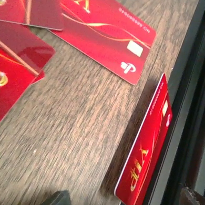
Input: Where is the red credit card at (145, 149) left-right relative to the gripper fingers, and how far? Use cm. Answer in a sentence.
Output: Centering the tool tip on the red credit card at (145, 149) calls for a sideways translation of 1.3 centimeters right.
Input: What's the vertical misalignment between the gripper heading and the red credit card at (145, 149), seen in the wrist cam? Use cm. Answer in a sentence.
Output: Relative to where the jaws point in the wrist view, the red credit card at (145, 149) is 0.5 centimeters up.
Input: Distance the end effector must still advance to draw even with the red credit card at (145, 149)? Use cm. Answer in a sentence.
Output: Along the gripper's pointing direction, the red credit card at (145, 149) lies ahead of the fingertips by 3.9 centimeters.
